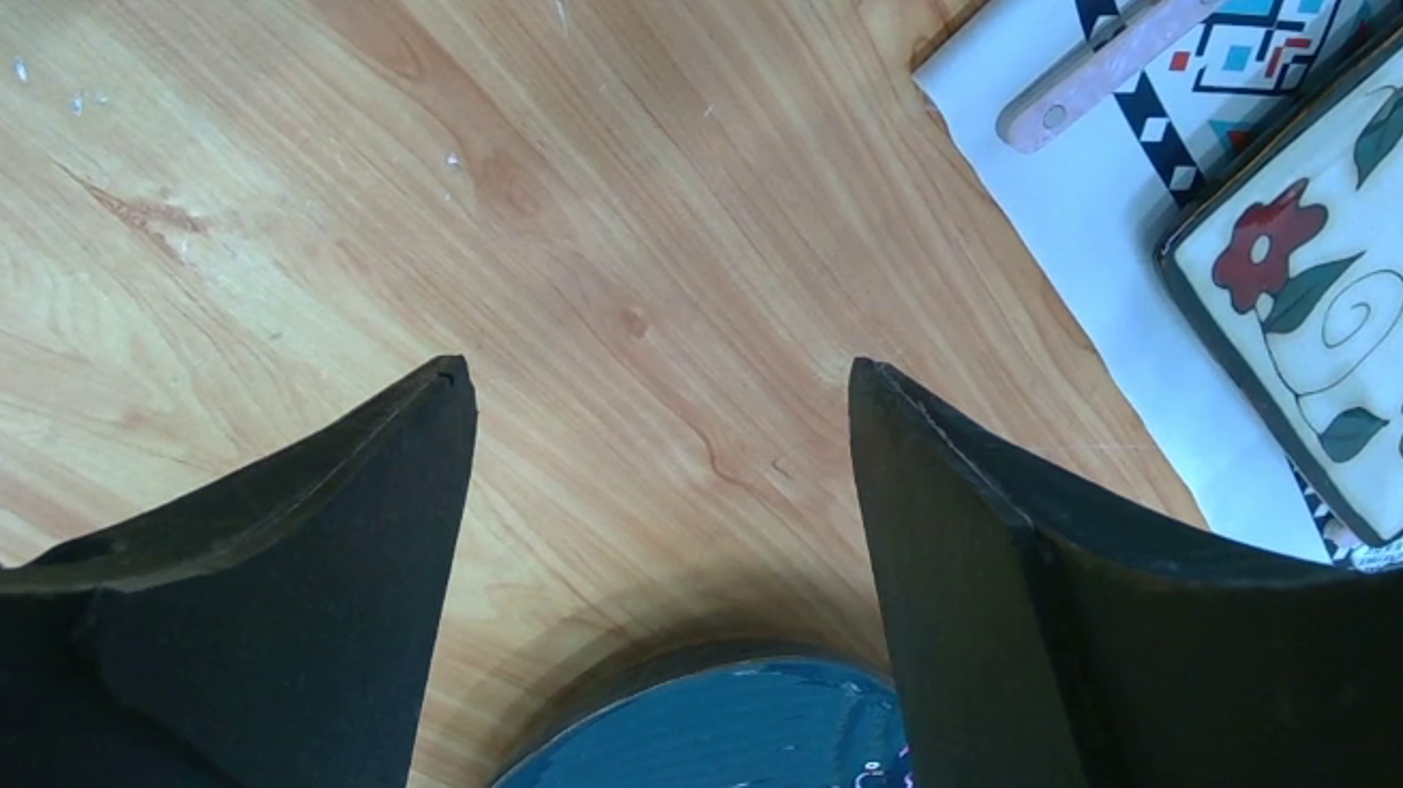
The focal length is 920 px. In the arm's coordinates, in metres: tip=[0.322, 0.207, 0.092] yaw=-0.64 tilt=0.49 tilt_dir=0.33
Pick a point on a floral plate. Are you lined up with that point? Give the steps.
Floral plate: at (1371, 268)
Where the gripper would land: (549, 202)
Gap right in the image ≈ 0.248 m
Gap up in the image ≈ -0.047 m
Image right, in the arm's axes = (cos(yaw), sin(yaw)) = (cos(-0.64), sin(-0.64)) = (0.802, -0.597)
Image up, in the arm's axes = (-sin(yaw), cos(yaw)) = (0.597, 0.802)
Move = gap right · image right + gap up · image up = 0.248 · (0.802, -0.597) + (-0.047) · (0.597, 0.802) = (0.171, -0.186) m
Goal = tip + move = (0.322, 0.207) + (0.171, -0.186) = (0.493, 0.021) m
Distance to move = √(0.171² + (-0.186)²) = 0.253 m
Lined up (within 0.02 m)? 0.253 ≥ 0.02, so no
